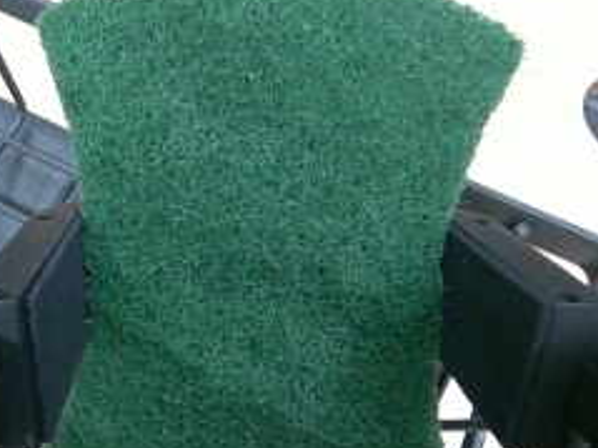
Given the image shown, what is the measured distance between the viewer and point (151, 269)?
78mm

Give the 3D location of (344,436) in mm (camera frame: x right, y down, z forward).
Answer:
(6, 31, 81)

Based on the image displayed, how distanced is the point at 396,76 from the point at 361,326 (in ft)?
0.114

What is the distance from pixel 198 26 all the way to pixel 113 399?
0.056 m

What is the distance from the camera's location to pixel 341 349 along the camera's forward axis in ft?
0.263

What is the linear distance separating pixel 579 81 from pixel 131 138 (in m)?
0.251

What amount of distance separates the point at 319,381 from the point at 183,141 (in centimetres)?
3.9

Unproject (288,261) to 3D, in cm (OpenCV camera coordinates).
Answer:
(-0.2, 0.5, 7.8)

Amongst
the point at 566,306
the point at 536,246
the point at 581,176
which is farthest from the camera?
the point at 581,176

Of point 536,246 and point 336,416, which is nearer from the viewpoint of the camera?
point 336,416

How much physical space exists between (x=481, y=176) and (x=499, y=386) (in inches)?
6.89

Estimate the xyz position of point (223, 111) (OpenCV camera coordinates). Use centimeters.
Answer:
(-1.0, -1.5, 7.4)

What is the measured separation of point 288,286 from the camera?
3.09 inches

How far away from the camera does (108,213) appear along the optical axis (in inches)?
3.02

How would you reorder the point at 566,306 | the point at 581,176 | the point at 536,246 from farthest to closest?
1. the point at 581,176
2. the point at 536,246
3. the point at 566,306

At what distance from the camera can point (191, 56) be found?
0.073 m

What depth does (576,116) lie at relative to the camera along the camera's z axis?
26.2cm

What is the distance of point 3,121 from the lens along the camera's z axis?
169mm

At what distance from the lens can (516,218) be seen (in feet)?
0.381

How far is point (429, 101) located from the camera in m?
0.076

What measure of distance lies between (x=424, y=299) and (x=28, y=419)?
58mm

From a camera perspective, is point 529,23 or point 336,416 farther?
point 529,23

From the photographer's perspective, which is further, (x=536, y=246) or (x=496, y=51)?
(x=536, y=246)
